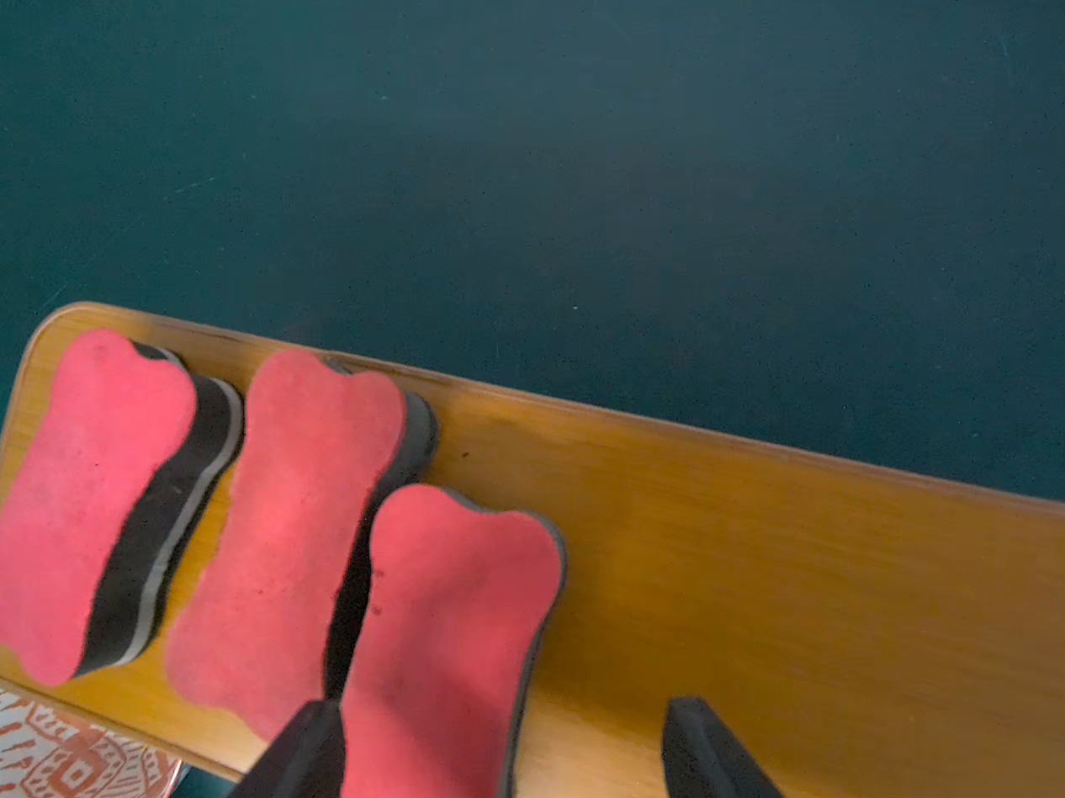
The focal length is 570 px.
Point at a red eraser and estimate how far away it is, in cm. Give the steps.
Position in the image: (468, 568)
Opposite edges: (345, 688), (519, 726)
Span in the image = √((519 - 345)² + (726 - 688)²) = 178 px
Physical span ≈ 3.3 cm
Depth = focal length · physical span / span in the image = 570 · 3.3 / 178 = 10.6 cm
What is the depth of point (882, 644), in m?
0.112
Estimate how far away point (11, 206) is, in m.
0.357
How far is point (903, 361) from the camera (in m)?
0.250
